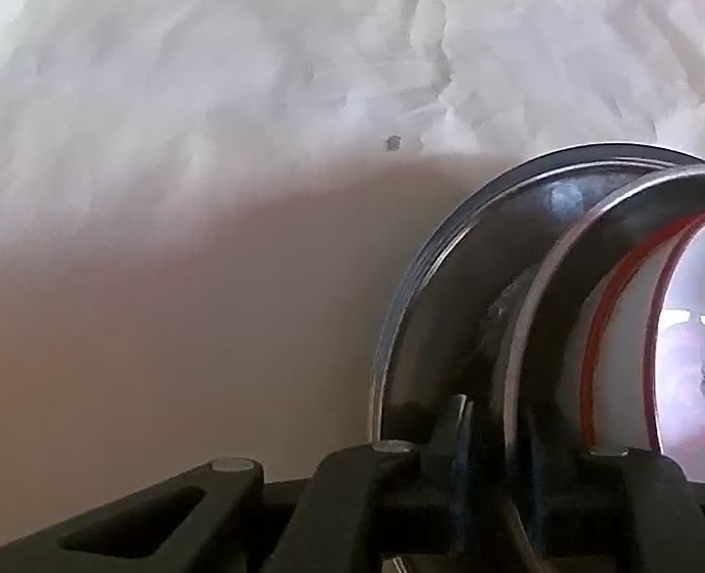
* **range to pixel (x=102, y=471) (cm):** 17.3
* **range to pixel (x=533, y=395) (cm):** 13.0
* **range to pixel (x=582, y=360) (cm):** 12.8
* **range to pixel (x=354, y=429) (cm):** 18.8
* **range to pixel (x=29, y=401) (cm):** 17.4
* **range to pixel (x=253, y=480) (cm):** 9.7
